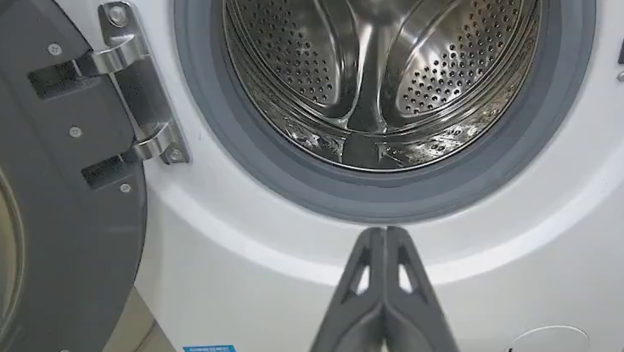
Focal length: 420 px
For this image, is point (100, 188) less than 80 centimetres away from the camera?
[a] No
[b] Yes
b
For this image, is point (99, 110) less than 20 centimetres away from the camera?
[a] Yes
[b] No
b
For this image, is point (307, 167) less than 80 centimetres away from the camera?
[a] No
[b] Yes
b
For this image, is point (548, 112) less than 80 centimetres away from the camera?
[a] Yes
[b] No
a
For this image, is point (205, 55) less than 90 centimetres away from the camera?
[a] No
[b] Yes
b
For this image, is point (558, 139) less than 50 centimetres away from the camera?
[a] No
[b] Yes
b
